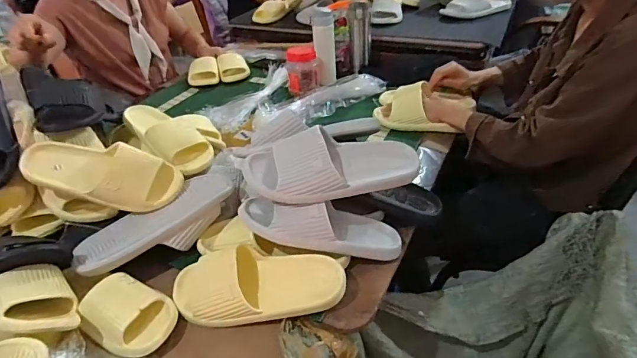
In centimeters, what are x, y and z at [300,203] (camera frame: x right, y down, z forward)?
(-2.8, 3.8, 61.7)

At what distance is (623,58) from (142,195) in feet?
2.942

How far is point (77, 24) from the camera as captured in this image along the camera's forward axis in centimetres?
119.8

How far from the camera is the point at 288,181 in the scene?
0.608 m

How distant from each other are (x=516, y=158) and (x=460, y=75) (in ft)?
0.991

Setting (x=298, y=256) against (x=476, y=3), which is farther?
(x=476, y=3)

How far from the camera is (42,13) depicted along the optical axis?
1.131m

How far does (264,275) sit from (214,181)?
9.43 inches

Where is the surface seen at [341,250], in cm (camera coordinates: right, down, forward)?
(3.6, 11.2, 63.0)

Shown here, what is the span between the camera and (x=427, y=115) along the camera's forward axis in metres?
1.018

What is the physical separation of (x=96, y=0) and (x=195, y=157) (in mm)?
807

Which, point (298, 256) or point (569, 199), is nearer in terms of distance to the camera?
point (298, 256)

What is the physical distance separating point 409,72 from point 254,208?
0.740 m

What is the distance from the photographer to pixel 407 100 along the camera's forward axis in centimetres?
104.1

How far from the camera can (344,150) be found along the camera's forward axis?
0.669 metres

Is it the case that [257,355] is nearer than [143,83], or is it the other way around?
[257,355]

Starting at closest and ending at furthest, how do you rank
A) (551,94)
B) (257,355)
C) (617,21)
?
1. (257,355)
2. (617,21)
3. (551,94)

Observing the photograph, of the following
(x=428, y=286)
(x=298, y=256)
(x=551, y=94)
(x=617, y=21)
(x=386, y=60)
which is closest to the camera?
(x=298, y=256)

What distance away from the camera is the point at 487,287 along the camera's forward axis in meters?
0.783

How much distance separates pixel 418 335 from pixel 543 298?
9.69 inches

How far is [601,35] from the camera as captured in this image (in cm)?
74.9

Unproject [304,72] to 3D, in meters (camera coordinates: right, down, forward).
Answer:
(-0.043, -0.314, 1.184)

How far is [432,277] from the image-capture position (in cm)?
107.3
